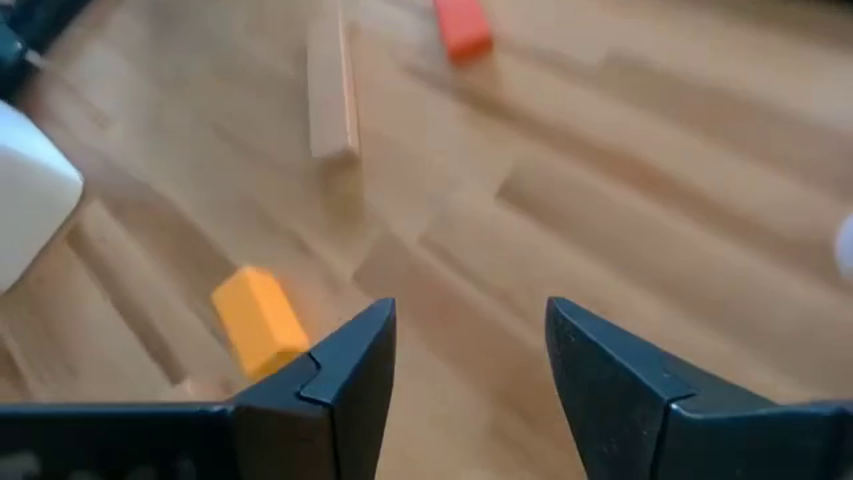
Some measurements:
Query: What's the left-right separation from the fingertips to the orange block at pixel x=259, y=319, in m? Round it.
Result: 0.11 to the left
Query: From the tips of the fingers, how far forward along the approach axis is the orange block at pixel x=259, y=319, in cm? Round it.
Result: 12
